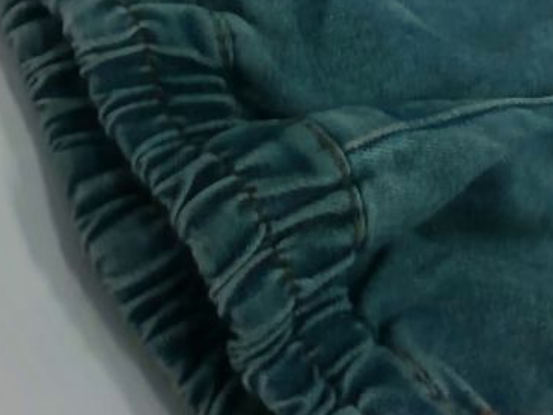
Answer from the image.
The difference in camera distance, the spot at (x=375, y=255) minus the ruffled elastic located at (x=229, y=224), is thirty-nine millimetres.
In this image, the depth of the spot at (x=504, y=242) is roughly two hundred fifty-seven millimetres.
The camera sees the spot at (x=290, y=406) at a depth of one hundred eighty-seven millimetres.
From where the picture was taken, the spot at (x=184, y=379) is about one hundred ninety-one millimetres away.
